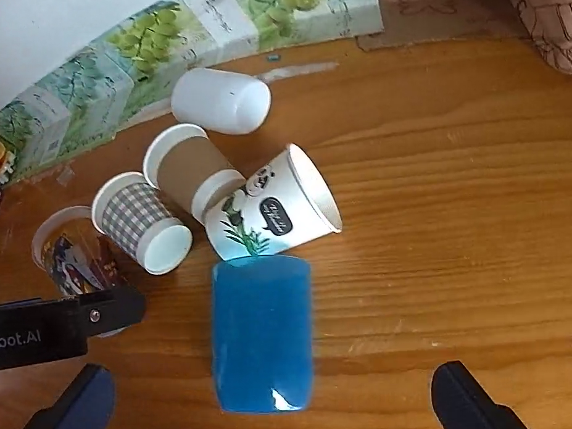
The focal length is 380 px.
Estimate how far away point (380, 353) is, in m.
0.248
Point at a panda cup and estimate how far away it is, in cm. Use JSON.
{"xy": [284, 205], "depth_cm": 24.7}
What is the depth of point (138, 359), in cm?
33.0
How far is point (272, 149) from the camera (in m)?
0.347
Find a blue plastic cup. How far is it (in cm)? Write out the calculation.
Position in the image: (260, 297)
Opposite edges: (261, 256), (263, 412)
Apparent size = sqrt((263 - 261)^2 + (412 - 256)^2) = 156 px
Real size: about 10.5 cm
Depth = focal length * real size / apparent size = 380 * 10.5 / 156 = 25.6 cm
